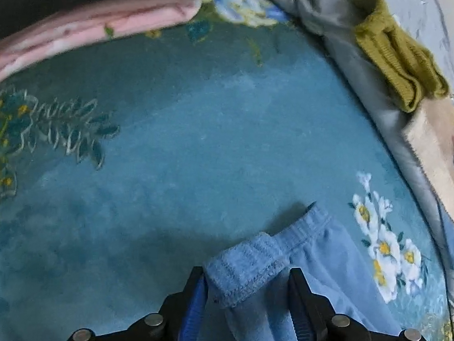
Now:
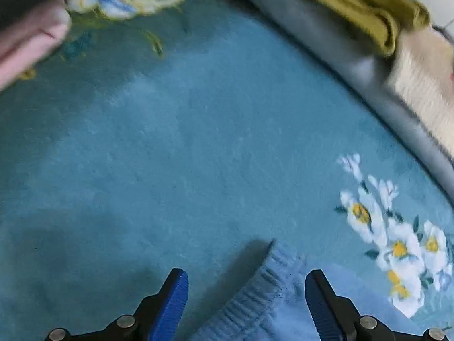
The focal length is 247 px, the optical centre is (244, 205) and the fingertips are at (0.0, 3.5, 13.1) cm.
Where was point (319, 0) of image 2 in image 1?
[372, 59]
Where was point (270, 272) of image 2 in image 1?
[306, 223]
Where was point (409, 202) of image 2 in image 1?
[398, 219]
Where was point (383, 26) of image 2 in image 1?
[411, 90]
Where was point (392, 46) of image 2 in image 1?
[413, 106]
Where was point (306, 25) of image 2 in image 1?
[358, 74]
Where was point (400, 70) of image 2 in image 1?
[415, 124]
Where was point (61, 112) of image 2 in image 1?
[184, 73]
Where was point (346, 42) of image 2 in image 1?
[382, 95]
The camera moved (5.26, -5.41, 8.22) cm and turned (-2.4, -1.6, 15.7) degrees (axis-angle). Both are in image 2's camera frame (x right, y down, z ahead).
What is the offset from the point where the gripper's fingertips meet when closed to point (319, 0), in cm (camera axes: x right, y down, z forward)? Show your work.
Match in image 1: (372, 59)
Lens distortion: too large to triangulate
Depth ≈ 18.3 cm
Right of the camera ≈ 7.9 cm
Down from the camera ≈ -21.4 cm
Offset = (right, down, depth) − fingertips = (7.9, -21.4, 18.3) − (0.0, 3.5, 13.1) = (7.9, -24.9, 5.2) cm
Would the fingertips close on that exact spot? no
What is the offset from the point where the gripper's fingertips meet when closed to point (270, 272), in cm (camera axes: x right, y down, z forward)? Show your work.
Match in image 1: (306, 223)
Lens distortion: small
Without the rotation = (306, 223) rotated by (2.4, 1.6, -15.7) degrees = (314, 194)
Disparity in y = 194 − 272 = -78 px
Pixels from centre = 194 − 205 = -11 px
Depth = (focal length × move down − pixels from centre × move ahead) ÷ disparity = (247 × (-5.41) − (-11) × 8.22) ÷ (-78) = (-1336.27 − (-90.42)) ÷ (-78) = -1245.85 ÷ (-78) = 16.0 cm
Right of the camera ≈ 1.7 cm
Down from the camera ≈ 4.5 cm
Offset = (right, down, depth) − fingertips = (1.7, 4.5, 16.0) − (0.0, 3.5, 13.1) = (1.7, 1.0, 2.9) cm
Would the fingertips close on that exact spot? no
